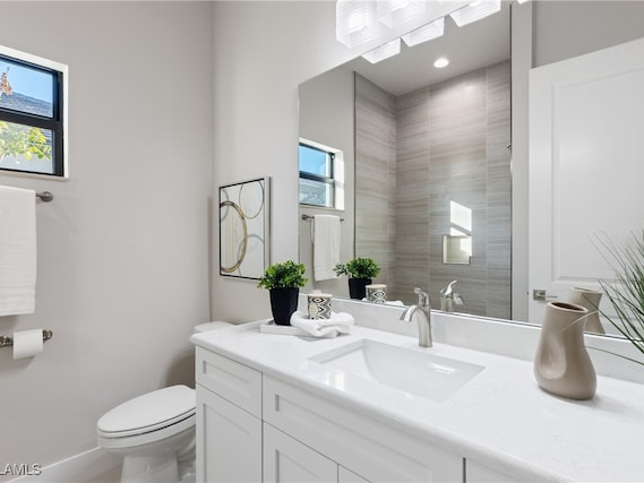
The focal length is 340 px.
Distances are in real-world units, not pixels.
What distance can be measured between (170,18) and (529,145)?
220 centimetres

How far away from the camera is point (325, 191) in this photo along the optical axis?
161 centimetres

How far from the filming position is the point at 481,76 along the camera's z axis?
1.13m

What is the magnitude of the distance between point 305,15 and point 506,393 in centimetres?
180

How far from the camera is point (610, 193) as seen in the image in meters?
0.89

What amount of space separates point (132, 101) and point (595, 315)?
2.33m

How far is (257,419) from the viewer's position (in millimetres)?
1039

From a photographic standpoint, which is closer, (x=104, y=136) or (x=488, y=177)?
(x=488, y=177)

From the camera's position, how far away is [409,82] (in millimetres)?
1311

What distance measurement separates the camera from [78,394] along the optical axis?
5.76 feet

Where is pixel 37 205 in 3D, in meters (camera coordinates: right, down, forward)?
(-1.37, -0.18, 1.64)

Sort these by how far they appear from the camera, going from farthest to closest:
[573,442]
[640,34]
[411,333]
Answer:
[411,333] → [640,34] → [573,442]

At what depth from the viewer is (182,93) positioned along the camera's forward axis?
7.08ft

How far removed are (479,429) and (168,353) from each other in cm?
195

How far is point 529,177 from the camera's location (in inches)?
40.8

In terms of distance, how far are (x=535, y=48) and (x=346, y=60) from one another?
76cm

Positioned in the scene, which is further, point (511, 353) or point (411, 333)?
point (411, 333)

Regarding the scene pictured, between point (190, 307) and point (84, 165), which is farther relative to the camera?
point (190, 307)

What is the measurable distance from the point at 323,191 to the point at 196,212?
1.04m

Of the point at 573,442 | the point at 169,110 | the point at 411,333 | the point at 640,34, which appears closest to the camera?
the point at 573,442

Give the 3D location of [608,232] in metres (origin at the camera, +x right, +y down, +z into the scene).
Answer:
(0.77, -0.02, 0.90)

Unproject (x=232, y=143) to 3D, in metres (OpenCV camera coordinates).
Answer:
(-0.56, -0.62, 2.13)

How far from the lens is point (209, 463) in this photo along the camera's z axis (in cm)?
125
